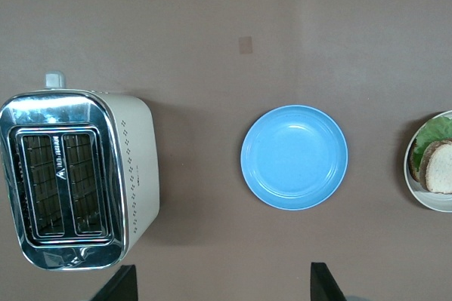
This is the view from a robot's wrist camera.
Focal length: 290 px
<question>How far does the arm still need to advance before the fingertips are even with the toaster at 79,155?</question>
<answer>24.2 cm.</answer>
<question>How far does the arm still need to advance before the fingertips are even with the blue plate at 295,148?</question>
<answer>39.4 cm.</answer>
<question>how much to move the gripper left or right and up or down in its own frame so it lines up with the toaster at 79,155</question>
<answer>Left by 21.8 cm; up by 4.5 cm.</answer>
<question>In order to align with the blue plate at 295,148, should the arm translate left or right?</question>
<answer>Right.</answer>
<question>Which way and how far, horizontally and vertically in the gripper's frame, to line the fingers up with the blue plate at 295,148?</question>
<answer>Right by 10.5 cm; up by 4.8 cm.</answer>
